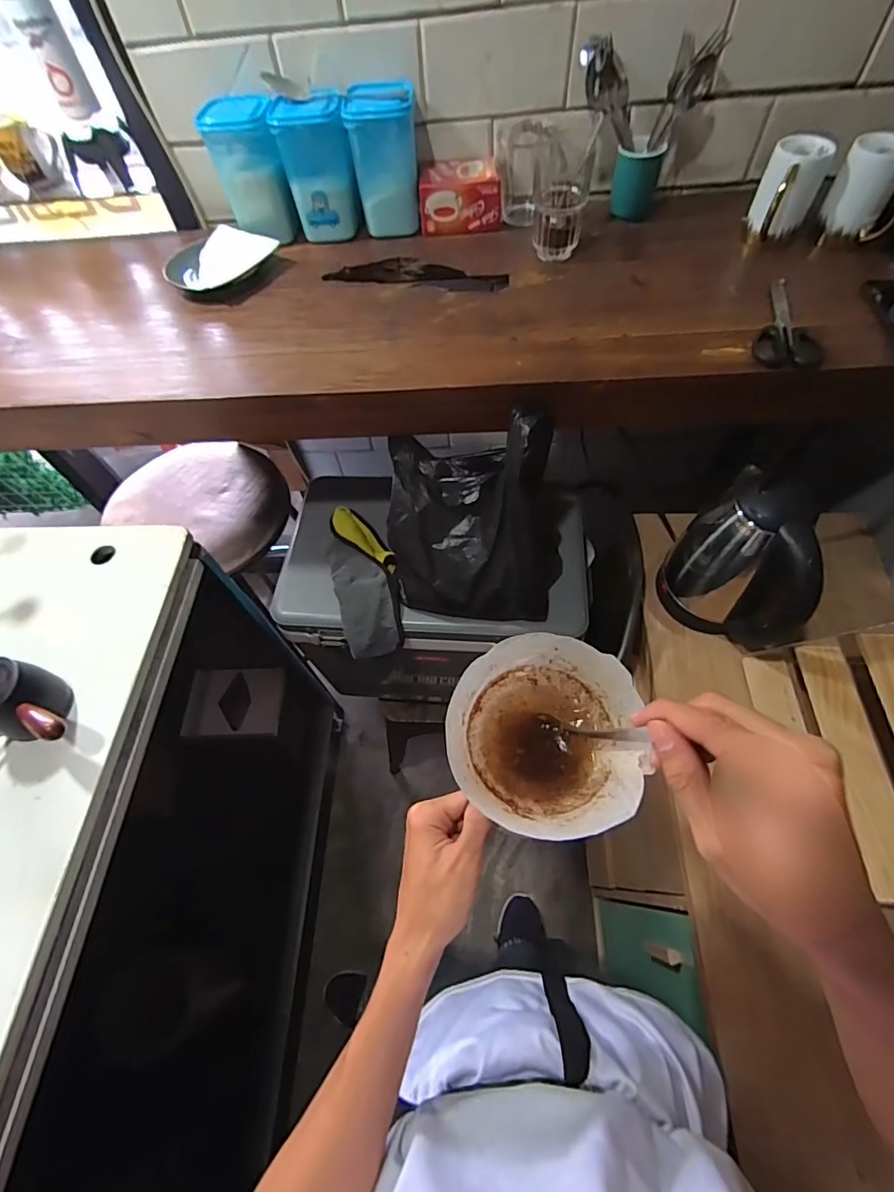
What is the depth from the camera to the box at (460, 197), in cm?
75.3
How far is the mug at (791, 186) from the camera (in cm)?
63.5
